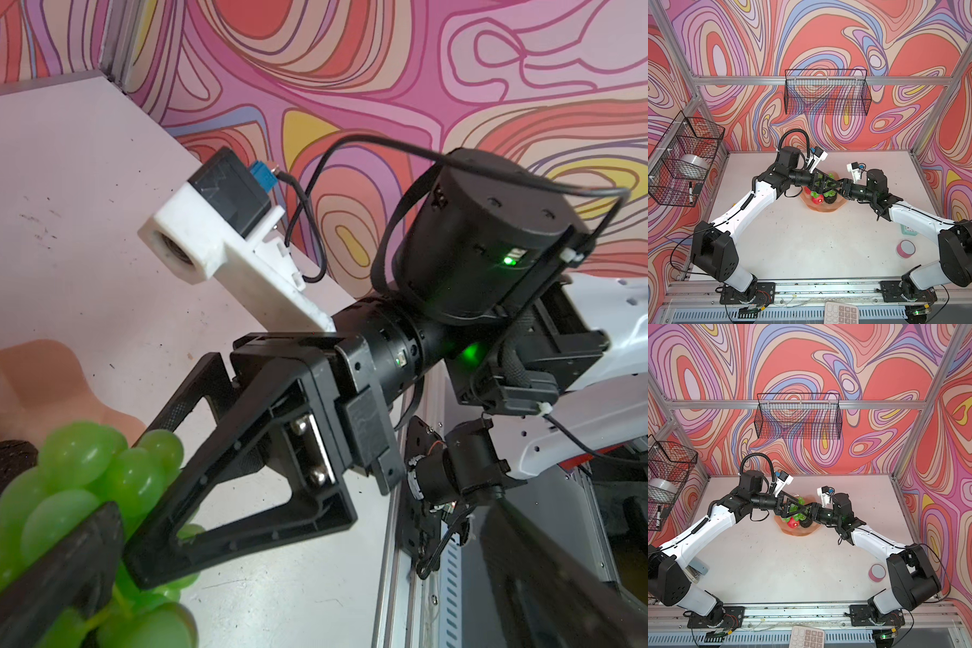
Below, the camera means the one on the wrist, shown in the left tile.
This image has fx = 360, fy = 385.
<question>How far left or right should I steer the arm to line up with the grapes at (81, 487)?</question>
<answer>Left 5.9 cm.</answer>
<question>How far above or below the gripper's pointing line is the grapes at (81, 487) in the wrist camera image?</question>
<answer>Up 0.4 cm.</answer>
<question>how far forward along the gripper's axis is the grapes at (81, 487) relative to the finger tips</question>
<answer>0.8 cm.</answer>
